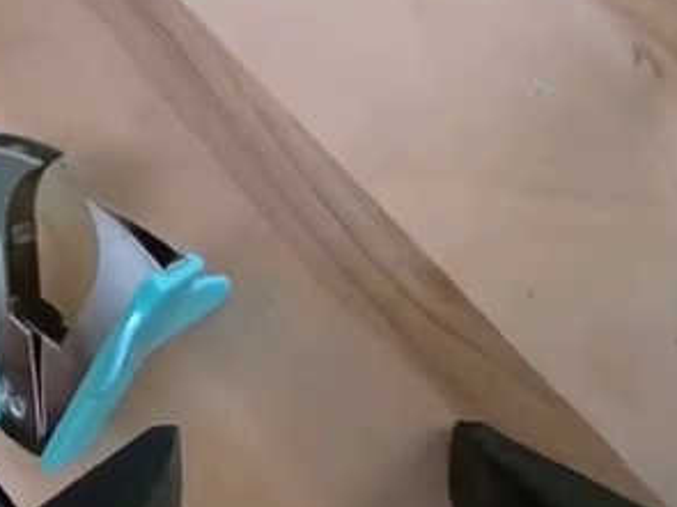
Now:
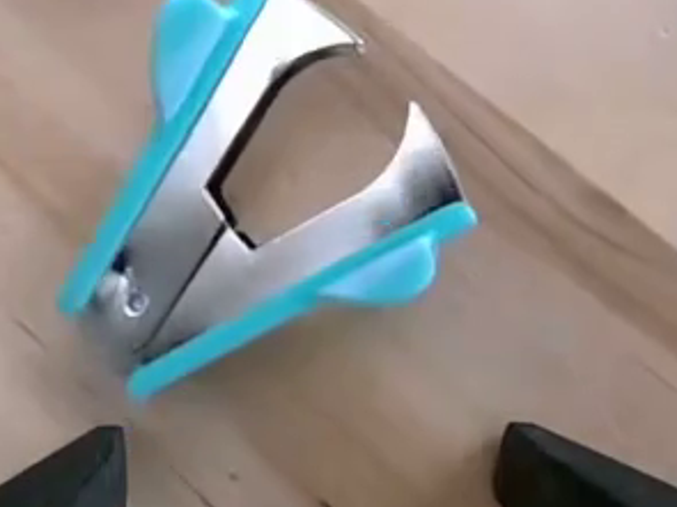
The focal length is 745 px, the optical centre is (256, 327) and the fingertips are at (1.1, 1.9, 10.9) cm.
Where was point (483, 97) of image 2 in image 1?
[330, 156]
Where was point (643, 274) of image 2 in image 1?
[470, 354]
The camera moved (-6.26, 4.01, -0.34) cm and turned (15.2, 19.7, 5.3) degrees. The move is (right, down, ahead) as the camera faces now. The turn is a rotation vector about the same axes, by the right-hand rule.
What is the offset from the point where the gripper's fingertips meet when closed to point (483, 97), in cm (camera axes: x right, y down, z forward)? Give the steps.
Same point in image 1: (330, 156)
Lens distortion: small
Without the rotation = (330, 156) rotated by (-15.2, -19.7, -5.3) degrees = (63, 362)
Parallax in x = 63 − 483 = -420 px
Pixels from centre = 63 − 256 = -193 px
Depth = (focal length × move right − pixels from centre × move ahead) / parallax = (745 × (-6.26) − (-193) × (-0.34)) / (-420) = (-4663.7 − 65.62) / (-420) = -4729.32 / (-420) = 11.3 cm
Right of the camera = (x − centre x) × depth / focal length = (483 − 256) × 11.3 / 745 = 3.4 cm
Down from the camera = (y − centre y) × depth / focal length = (97 − 327) × 11.3 / 745 = -3.5 cm
From the fingertips = (right, down, depth) − fingertips = (3.4, -3.5, 11.3) − (1.1, 1.9, 10.9) = (2.3, -5.4, 0.4) cm
Between the fingers? no
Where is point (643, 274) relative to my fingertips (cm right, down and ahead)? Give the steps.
Same point in image 1: (470, 354)
Lens distortion: small
Without the rotation = (470, 354) rotated by (-15.2, -19.7, -5.3) degrees = (221, 547)
Parallax in x = 221 − 643 = -422 px
Pixels from centre = 221 − 256 = -35 px
Depth = (focal length × move right − pixels from centre × move ahead) / parallax = (745 × (-6.26) − (-35) × (-0.34)) / (-422) = (-4663.7 − 11.9) / (-422) = -4675.6 / (-422) = 11.1 cm
Right of the camera = (x − centre x) × depth / focal length = (643 − 256) × 11.1 / 745 = 5.8 cm
Down from the camera = (y − centre y) × depth / focal length = (274 − 327) × 11.1 / 745 = -0.8 cm
From the fingertips = (right, down, depth) − fingertips = (5.8, -0.8, 11.1) − (1.1, 1.9, 10.9) = (4.7, -2.7, 0.2) cm
Between the fingers? no
